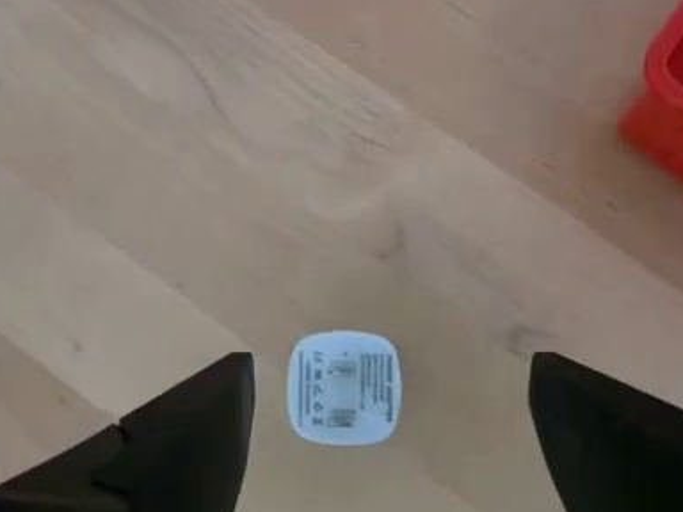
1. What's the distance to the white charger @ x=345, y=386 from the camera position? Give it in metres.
Roughly 0.143 metres
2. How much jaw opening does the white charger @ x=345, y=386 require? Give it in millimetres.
Roughly 28 millimetres
